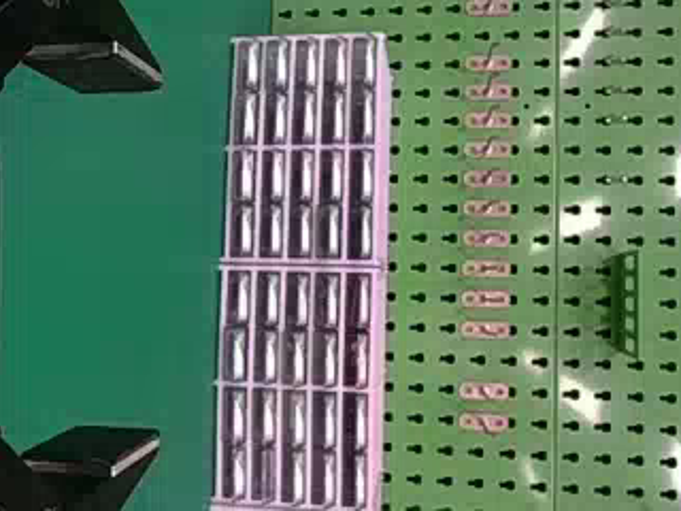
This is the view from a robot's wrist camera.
Operator: Is pixel (58, 429) nearer the camera than pixel (652, 224), or is it the reverse?
Robot: pixel (58, 429)
Operator: how far away is pixel (277, 233) from the camera in this shot
I need it in cm.
Robot: 65.3
Operator: Distance of pixel (350, 335) from the lens? I need it in cm.
Robot: 62.8
Operator: So which is further, pixel (147, 30) or pixel (41, 126)?
Robot: pixel (147, 30)
